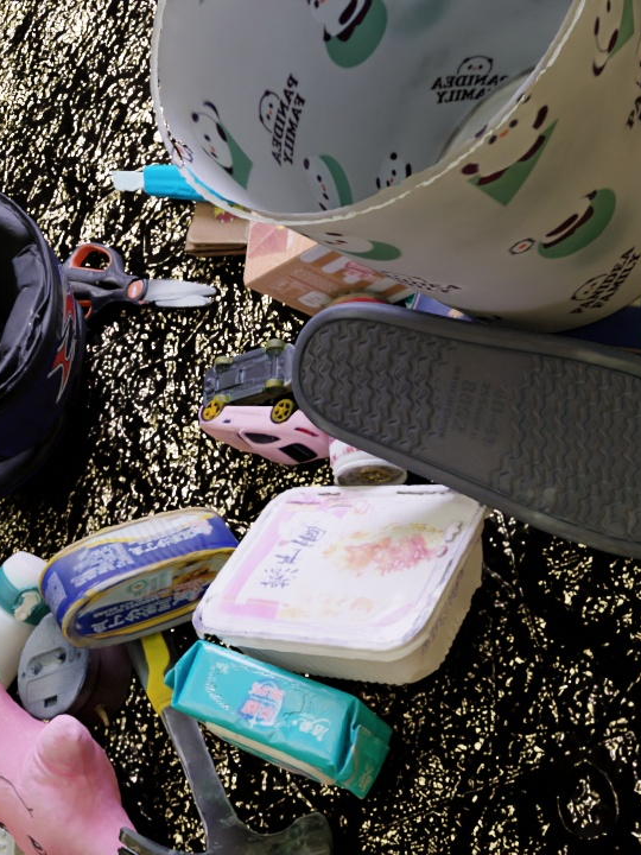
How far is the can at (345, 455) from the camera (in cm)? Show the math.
Edges: (347, 295), (370, 486)
Actual size across the view ≈ 13.4 cm
Apparent size = √((370 − 347)² + (486 − 295)²) = 192 px
Focal length ≈ 1090 px
Distance = focal length × actual size / apparent size = 1090 × 13.4 / 192 = 76.1 cm
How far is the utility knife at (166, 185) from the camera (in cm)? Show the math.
Edges: (114, 186), (208, 198)
Actual size across the view ≈ 8.2 cm
Apparent size = √((208 − 114)² + (198 − 186)²) = 95 px
Distance = focal length × actual size / apparent size = 1090 × 8.2 / 95 = 94.1 cm
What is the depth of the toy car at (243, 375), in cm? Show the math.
Edges: (204, 374), (292, 374)
Actual size across the view ≈ 6.8 cm
Apparent size = 292 − 204 = 88 px
Distance = focal length × actual size / apparent size = 1090 × 6.8 / 88 = 84.2 cm
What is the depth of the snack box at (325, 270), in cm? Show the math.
Edges: (251, 222), (410, 294)
Actual size across the view ≈ 12.6 cm
Apparent size = √((410 − 251)² + (294 − 222)²) = 175 px
Distance = focal length × actual size / apparent size = 1090 × 12.6 / 175 = 78.5 cm
